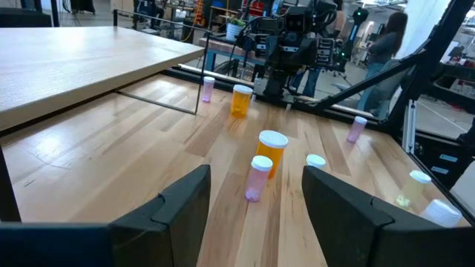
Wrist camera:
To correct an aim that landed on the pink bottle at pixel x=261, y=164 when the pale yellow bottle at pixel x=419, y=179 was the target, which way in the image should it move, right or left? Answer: Right
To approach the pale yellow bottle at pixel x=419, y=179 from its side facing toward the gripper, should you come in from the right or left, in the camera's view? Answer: Left
